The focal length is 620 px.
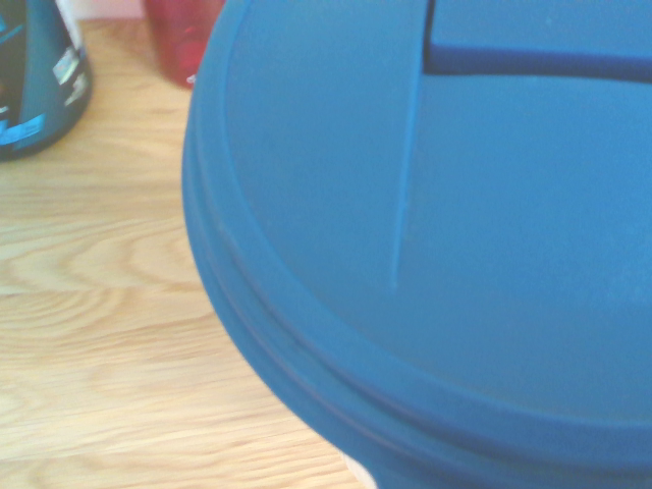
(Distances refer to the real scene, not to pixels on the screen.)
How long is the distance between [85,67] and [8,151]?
3.07 inches

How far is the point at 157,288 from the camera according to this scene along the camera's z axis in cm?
39.0

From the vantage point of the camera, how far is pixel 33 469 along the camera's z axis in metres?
0.34

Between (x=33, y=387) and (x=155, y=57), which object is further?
(x=155, y=57)

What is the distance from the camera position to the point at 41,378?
36.1 cm

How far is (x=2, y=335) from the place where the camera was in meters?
0.37

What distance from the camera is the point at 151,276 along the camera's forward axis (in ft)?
1.29

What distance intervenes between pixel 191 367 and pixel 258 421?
5.2 centimetres

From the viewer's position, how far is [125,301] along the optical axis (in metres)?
0.39

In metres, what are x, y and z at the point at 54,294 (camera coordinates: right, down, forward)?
(-0.168, 0.035, 0.385)

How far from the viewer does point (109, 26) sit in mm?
488

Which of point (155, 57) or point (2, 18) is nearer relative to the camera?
point (2, 18)

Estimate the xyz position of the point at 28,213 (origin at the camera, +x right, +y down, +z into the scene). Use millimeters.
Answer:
(-197, -17, 410)

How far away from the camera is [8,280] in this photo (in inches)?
15.24

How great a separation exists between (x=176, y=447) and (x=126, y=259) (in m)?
0.12

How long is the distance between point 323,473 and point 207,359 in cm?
9.4

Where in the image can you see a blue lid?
(458,235)
